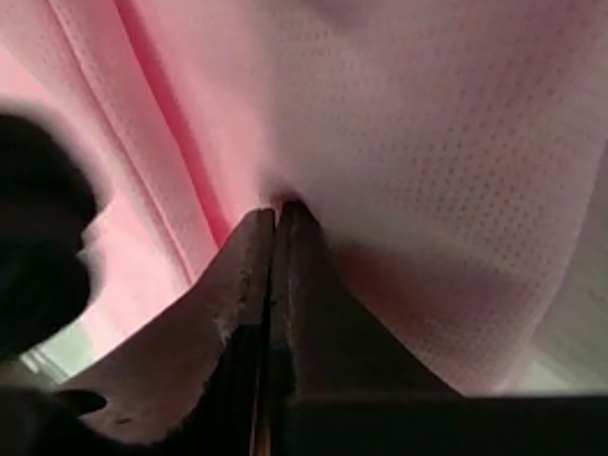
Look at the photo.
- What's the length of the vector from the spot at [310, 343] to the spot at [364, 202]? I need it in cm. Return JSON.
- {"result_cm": 3}
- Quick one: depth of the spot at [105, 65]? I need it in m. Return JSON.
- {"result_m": 0.14}
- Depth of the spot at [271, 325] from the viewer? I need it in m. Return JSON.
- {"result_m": 0.10}
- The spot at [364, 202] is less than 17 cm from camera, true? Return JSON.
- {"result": true}
